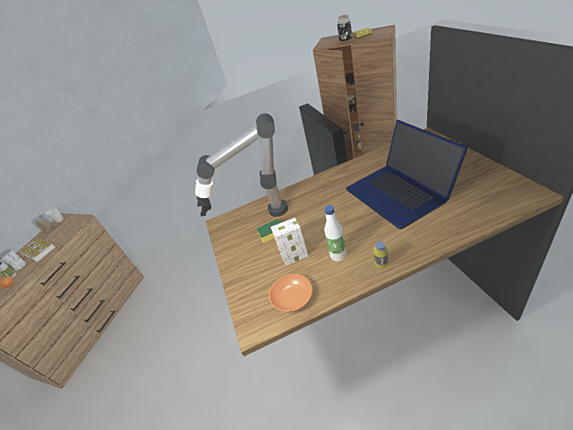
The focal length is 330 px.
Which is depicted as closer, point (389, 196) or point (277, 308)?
point (277, 308)

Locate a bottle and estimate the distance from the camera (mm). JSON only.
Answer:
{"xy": [334, 236], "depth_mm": 1106}

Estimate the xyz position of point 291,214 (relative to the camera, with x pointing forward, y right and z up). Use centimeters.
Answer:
(144.9, 2.2, 0.2)

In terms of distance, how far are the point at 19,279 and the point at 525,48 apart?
256.9 centimetres

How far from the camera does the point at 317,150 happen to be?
2.500m

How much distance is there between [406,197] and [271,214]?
22.71 inches

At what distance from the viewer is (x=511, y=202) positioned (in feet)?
3.947

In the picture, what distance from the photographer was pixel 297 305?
1.081 meters

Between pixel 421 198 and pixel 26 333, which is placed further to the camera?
pixel 26 333

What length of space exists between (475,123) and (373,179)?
19.21 inches

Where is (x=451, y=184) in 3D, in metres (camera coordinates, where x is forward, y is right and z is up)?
(1.243, 0.629, 0.114)

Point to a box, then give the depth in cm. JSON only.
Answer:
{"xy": [289, 241], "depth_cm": 116.7}

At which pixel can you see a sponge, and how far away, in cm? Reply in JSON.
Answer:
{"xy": [267, 231], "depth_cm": 134.5}

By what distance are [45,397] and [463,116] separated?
2798 millimetres

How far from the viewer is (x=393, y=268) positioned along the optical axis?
111.1 centimetres

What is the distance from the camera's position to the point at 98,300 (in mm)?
2207

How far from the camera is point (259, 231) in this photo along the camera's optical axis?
4.453 feet

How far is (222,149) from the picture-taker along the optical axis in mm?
1264

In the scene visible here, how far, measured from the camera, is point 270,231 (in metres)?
1.340

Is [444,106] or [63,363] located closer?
[444,106]
